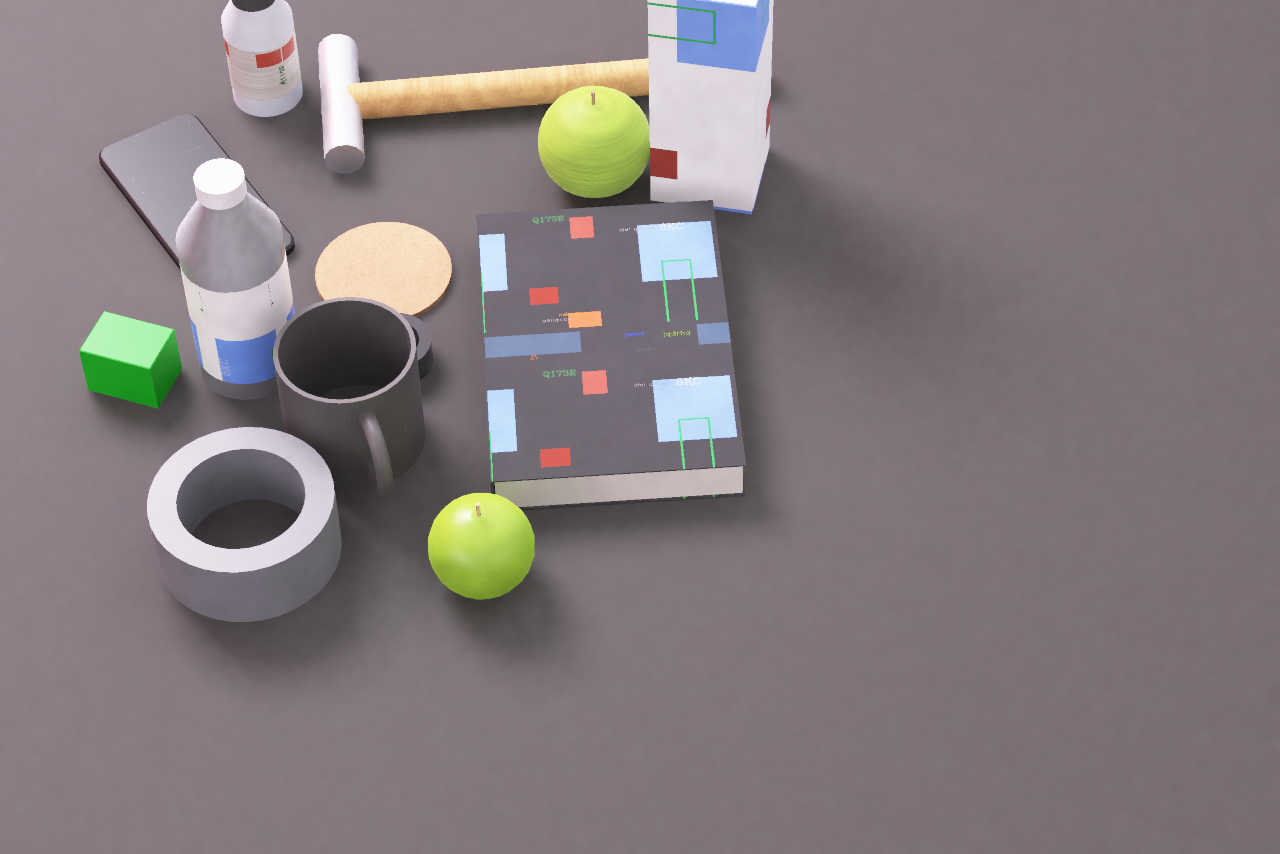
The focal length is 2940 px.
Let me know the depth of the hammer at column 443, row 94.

1.99 meters

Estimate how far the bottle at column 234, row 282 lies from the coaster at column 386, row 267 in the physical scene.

0.17 meters

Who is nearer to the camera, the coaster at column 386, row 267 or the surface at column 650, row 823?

the surface at column 650, row 823

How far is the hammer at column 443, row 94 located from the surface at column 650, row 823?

0.59 meters

